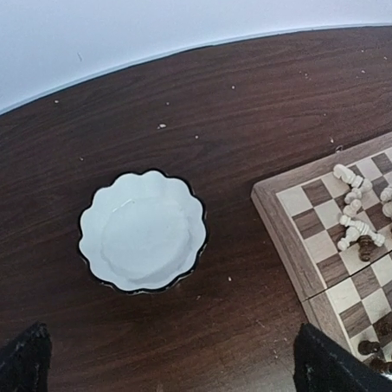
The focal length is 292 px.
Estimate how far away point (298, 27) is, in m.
0.543
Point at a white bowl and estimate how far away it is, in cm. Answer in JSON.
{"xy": [142, 230], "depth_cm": 33.1}
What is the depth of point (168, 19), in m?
0.477
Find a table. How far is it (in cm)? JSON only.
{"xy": [249, 106], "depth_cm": 42.5}
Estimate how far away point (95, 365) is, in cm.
26.9
